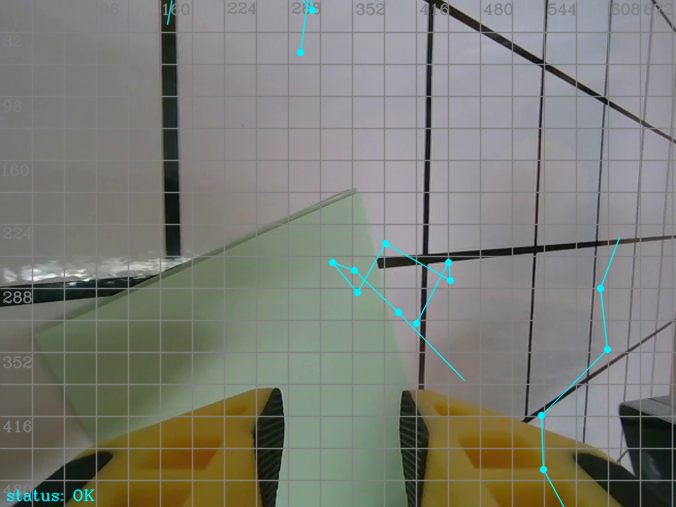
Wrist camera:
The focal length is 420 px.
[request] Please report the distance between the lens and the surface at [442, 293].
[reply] 7.0 inches
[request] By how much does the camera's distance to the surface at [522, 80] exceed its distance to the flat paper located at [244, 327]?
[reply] 3.7 inches
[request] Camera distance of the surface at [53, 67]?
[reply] 3.3 inches
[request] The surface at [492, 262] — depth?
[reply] 8.0 inches
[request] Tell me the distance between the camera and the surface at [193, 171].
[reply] 4.1 inches
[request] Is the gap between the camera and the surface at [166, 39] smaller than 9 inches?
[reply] yes
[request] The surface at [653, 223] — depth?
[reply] 15.7 inches
